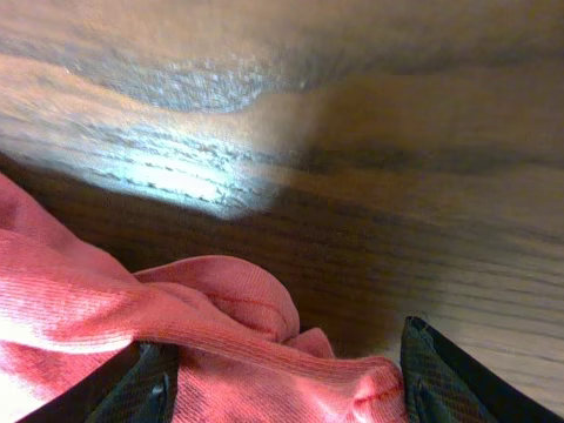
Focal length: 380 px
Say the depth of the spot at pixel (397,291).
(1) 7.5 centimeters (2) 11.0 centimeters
2
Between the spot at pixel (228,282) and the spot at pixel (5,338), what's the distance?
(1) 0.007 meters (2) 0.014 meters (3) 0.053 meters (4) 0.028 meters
3
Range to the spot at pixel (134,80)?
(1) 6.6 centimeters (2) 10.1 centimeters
2
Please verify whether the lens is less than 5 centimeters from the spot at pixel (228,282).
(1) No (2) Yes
1
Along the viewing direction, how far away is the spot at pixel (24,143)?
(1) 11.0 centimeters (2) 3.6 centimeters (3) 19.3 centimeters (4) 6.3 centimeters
1
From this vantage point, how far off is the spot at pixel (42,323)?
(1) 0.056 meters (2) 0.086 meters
2
